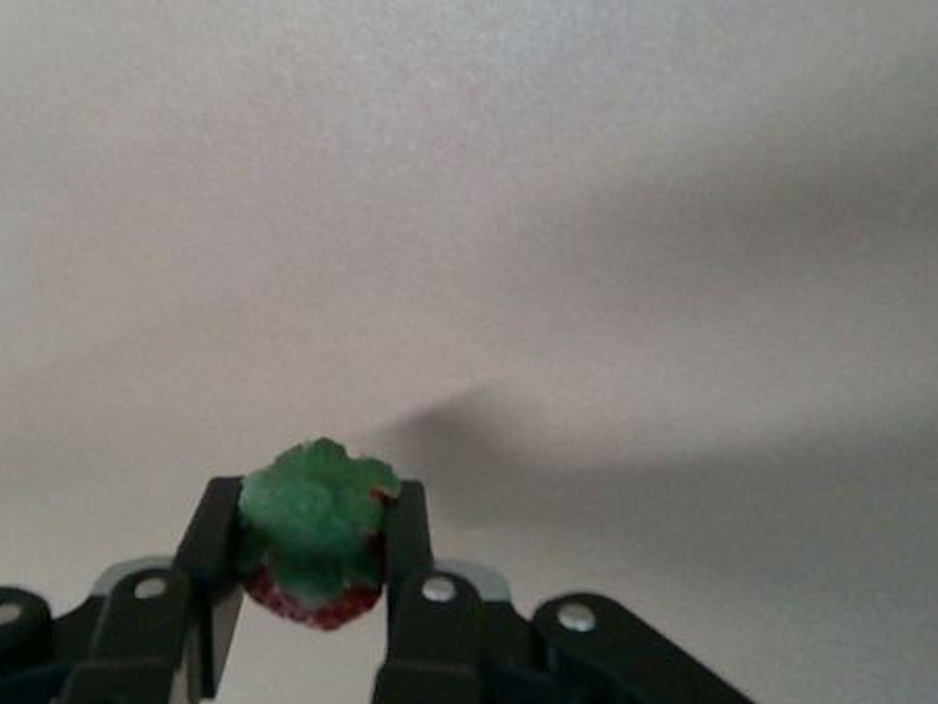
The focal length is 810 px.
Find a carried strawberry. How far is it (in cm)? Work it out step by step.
Location: (316, 538)
Edges: (295, 619), (330, 440)
Size in the image = sqrt((330 - 295)**2 + (619 - 440)**2) = 182 px
Actual size ~ 3.2 cm
Depth = focal length * actual size / size in the image = 810 * 3.2 / 182 = 14.2 cm
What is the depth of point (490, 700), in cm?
10.6
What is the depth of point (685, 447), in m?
0.17
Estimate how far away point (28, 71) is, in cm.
22.8
